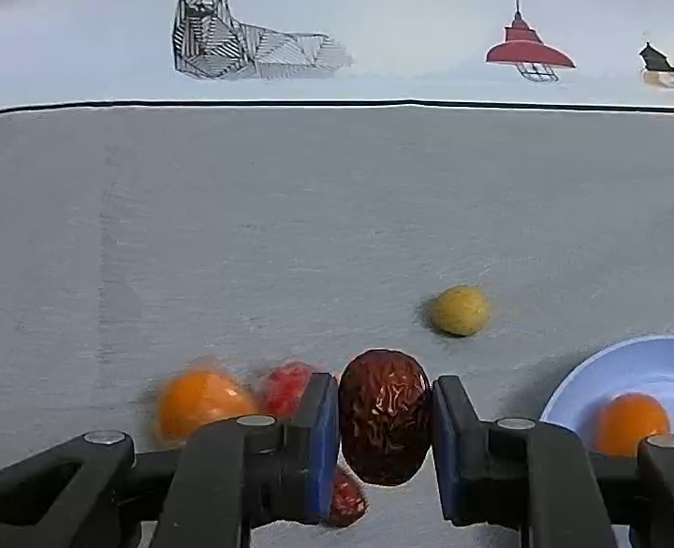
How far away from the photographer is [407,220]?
1.293 feet

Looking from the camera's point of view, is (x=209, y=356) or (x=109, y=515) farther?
(x=209, y=356)

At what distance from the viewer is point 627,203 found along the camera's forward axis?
43.4cm

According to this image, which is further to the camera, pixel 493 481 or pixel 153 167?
pixel 153 167

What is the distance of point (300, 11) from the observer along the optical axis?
1.629ft

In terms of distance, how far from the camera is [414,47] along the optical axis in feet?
1.666

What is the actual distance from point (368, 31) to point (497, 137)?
133mm

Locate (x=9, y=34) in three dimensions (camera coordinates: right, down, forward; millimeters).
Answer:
(-235, -164, 435)

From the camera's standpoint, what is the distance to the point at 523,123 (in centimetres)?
47.6

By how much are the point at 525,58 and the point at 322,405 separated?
1.554ft

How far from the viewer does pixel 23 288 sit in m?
0.318

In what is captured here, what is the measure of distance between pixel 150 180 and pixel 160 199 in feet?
0.052

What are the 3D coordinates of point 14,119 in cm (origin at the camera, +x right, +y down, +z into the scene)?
(-20.2, -9.2, 39.4)

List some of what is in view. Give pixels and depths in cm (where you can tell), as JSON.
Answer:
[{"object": "wrinkled dark red date", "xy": [384, 415], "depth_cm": 14.1}, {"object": "orange fruit", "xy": [632, 424]}, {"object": "grey cover", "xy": [36, 235], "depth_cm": 34.0}, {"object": "yellow fruit", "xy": [459, 310], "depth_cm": 34.2}]

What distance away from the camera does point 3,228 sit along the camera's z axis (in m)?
0.339

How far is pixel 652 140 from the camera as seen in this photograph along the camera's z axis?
19.24 inches

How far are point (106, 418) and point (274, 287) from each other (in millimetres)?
109

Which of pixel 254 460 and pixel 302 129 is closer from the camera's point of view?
pixel 254 460
